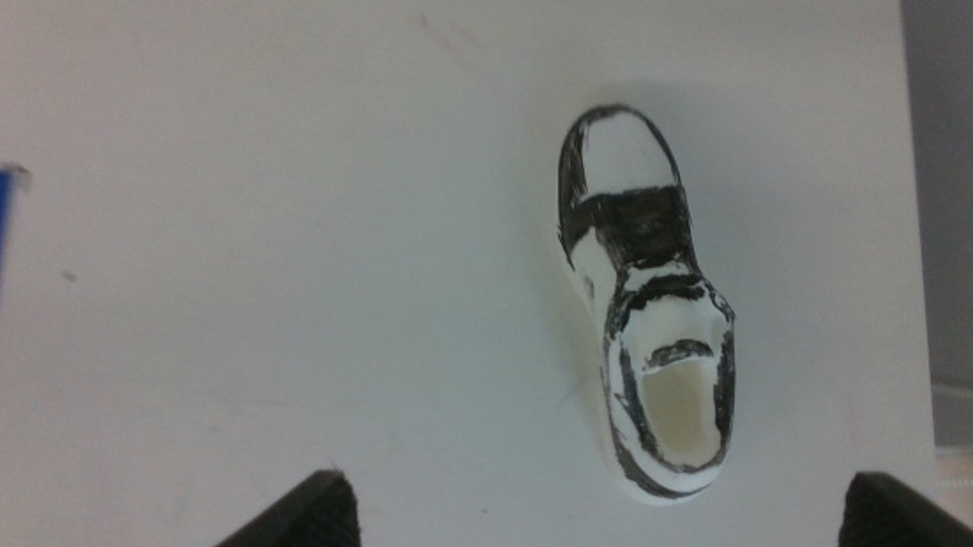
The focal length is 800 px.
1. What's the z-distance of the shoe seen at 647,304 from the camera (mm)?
About 278 mm.
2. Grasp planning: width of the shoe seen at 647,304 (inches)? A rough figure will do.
Just about 2 in.
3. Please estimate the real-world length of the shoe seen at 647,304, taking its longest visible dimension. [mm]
It measures roughly 160 mm.
